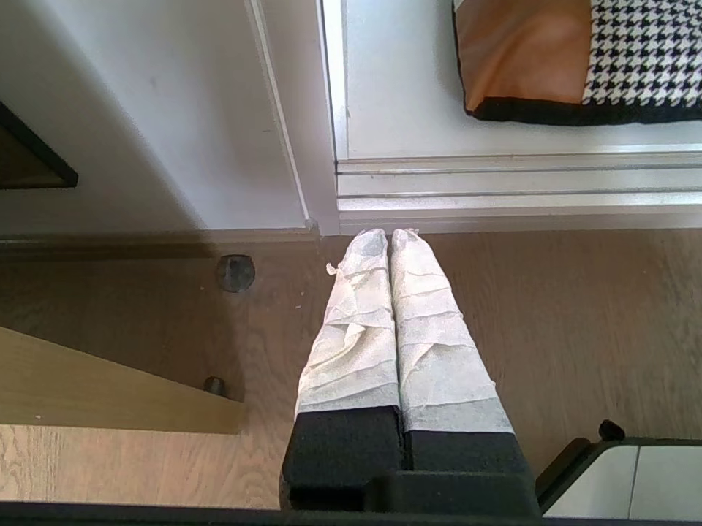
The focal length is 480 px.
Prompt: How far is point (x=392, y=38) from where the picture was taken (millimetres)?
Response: About 851 millimetres

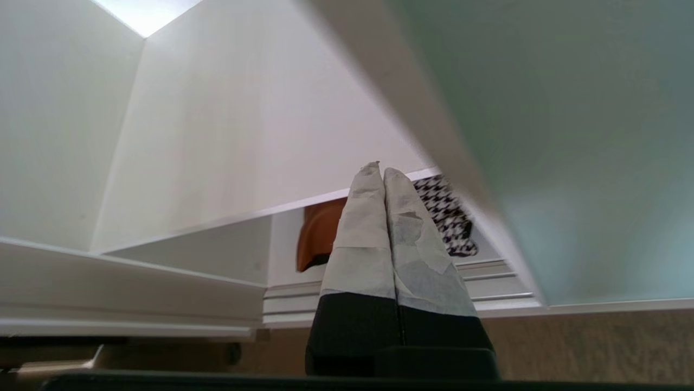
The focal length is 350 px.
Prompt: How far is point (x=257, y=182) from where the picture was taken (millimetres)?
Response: About 431 millimetres

